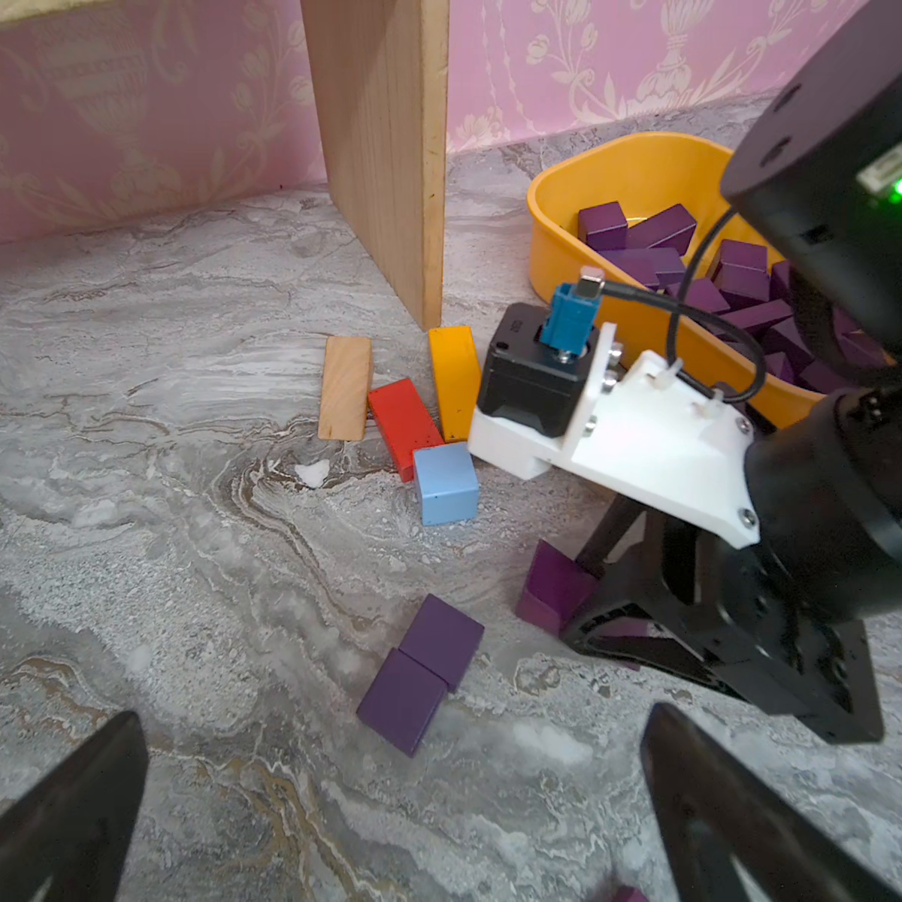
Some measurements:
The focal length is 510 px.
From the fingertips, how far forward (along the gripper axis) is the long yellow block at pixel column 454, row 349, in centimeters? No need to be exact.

It's 27 cm.

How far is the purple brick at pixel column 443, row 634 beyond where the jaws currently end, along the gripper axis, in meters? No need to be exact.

The purple brick at pixel column 443, row 634: 0.11 m.

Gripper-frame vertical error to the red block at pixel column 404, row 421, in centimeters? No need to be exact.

The gripper's vertical error to the red block at pixel column 404, row 421, expressed in its own frame, is 4 cm down.

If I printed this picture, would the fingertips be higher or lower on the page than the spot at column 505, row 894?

The fingertips are higher in the picture.

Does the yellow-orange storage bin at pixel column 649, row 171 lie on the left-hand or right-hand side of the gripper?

For the yellow-orange storage bin at pixel column 649, row 171, it's right.

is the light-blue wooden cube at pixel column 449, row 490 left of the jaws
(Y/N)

N

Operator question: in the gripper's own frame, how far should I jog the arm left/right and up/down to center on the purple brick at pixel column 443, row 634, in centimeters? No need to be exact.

To center the purple brick at pixel column 443, row 634 on the tool axis, the gripper moves 2 cm to the right and 9 cm down.

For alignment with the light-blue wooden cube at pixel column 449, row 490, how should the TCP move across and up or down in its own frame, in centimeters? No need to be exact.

In the gripper frame, pointing the fingers straight at the light-blue wooden cube at pixel column 449, row 490 calls for a shift of 3 cm to the right and 5 cm down.

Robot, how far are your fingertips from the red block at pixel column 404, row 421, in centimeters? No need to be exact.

Around 22 cm, I'd say.

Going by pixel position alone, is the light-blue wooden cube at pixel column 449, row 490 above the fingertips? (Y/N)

Y.

